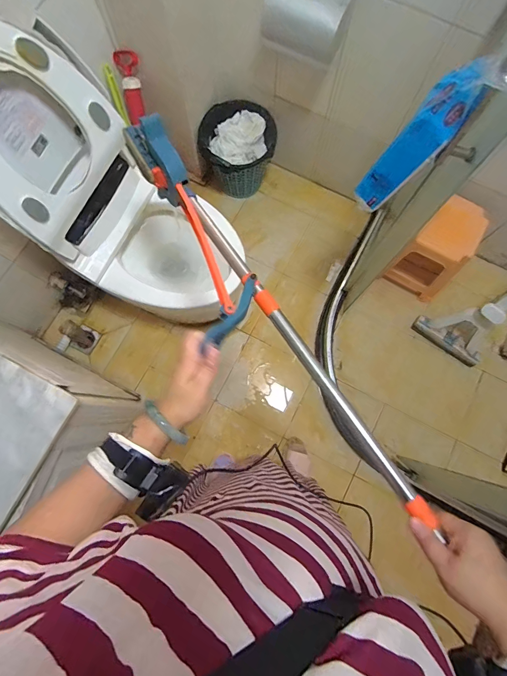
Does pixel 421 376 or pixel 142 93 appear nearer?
pixel 142 93

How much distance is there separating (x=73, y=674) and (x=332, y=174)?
1.551 metres

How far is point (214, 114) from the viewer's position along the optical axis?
4.475ft

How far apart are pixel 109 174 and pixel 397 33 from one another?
2.858ft

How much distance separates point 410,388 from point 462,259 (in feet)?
1.708

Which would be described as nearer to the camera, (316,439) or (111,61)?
(111,61)

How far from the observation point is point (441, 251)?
50.48 inches

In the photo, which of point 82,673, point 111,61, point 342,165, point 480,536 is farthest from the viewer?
point 342,165

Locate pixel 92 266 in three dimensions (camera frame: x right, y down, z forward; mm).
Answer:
(-489, -216, 1083)

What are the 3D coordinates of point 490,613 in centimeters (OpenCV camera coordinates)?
(23.9, 27.7, 36.0)

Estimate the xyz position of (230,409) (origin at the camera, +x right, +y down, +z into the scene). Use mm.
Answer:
(-94, 287, 1430)

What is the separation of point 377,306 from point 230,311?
3.639 ft

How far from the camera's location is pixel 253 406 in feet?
4.634

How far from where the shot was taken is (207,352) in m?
0.459

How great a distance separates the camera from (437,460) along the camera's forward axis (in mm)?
1418

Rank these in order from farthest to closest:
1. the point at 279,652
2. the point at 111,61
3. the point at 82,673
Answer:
the point at 111,61 → the point at 279,652 → the point at 82,673

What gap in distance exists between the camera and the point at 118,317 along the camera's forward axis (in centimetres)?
148.2

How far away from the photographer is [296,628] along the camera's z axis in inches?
11.04

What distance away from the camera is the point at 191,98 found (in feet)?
4.174

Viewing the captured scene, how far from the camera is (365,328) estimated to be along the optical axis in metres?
1.489

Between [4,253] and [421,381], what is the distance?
154.6 cm

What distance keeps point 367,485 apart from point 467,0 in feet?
4.691

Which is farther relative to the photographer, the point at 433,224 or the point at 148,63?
the point at 433,224
